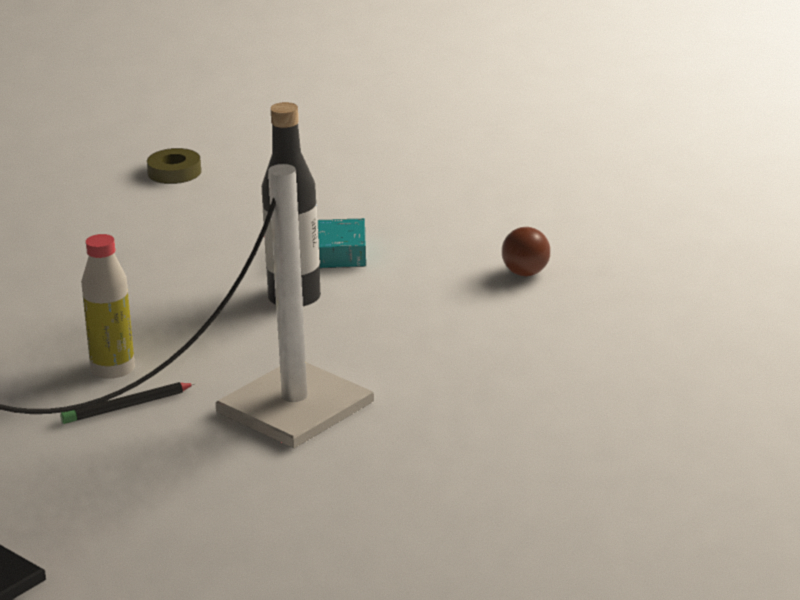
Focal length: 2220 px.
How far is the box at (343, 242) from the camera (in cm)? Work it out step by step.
Real size ≈ 5.3 cm
Edges: (319, 244), (365, 242)
Apparent size = sqrt((365 - 319)^2 + (244 - 242)^2) = 46 px
Distance from the camera = focal length * real size / apparent size = 2220 * 5.3 / 46 = 255.8 cm
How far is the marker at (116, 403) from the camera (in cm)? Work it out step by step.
Real size ≈ 14.6 cm
Edges: (61, 418), (194, 383)
Apparent size = sqrt((194 - 61)^2 + (418 - 383)^2) = 138 px
Distance from the camera = focal length * real size / apparent size = 2220 * 14.6 / 138 = 234.9 cm
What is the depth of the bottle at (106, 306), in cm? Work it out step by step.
Real size ≈ 15.8 cm
Edges: (99, 234), (113, 377)
Apparent size = sqrt((113 - 99)^2 + (377 - 234)^2) = 144 px
Distance from the camera = focal length * real size / apparent size = 2220 * 15.8 / 144 = 243.6 cm
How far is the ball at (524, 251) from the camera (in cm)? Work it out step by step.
Real size ≈ 5.6 cm
Edges: (501, 251), (550, 251)
Apparent size = 550 - 501 = 49 px
Distance from the camera = focal length * real size / apparent size = 2220 * 5.6 / 49 = 253.7 cm
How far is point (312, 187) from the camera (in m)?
2.439
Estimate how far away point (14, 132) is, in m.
2.939
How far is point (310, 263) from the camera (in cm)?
247.2
